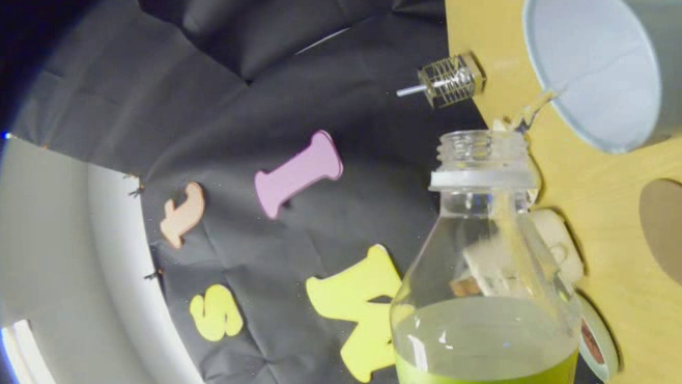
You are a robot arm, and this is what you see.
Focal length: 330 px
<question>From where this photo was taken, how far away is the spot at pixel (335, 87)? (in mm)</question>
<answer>921 mm</answer>
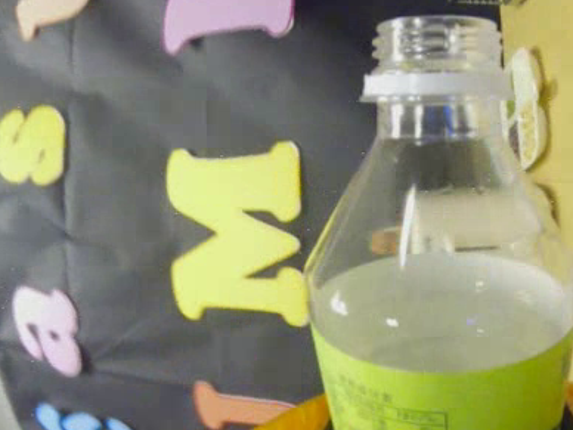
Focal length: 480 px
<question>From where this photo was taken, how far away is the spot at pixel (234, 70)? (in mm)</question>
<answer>853 mm</answer>
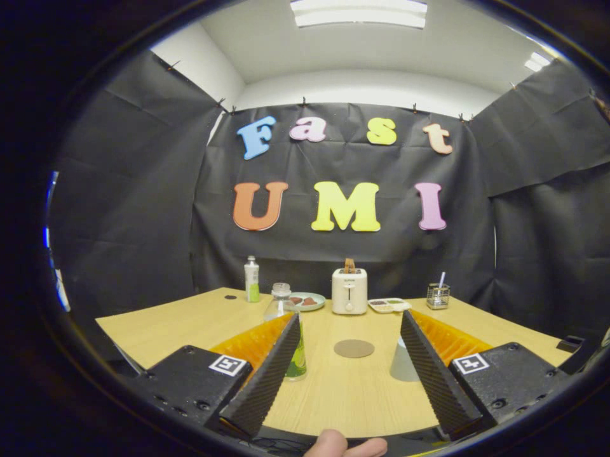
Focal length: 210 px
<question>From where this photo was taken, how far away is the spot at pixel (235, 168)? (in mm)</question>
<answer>1203 mm</answer>
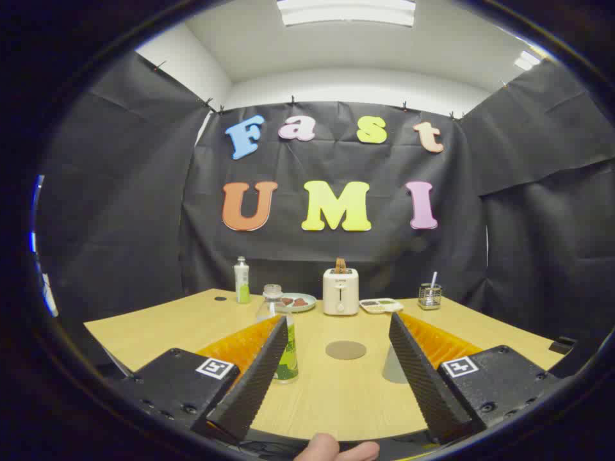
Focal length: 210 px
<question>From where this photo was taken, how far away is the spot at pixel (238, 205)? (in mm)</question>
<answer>1095 mm</answer>
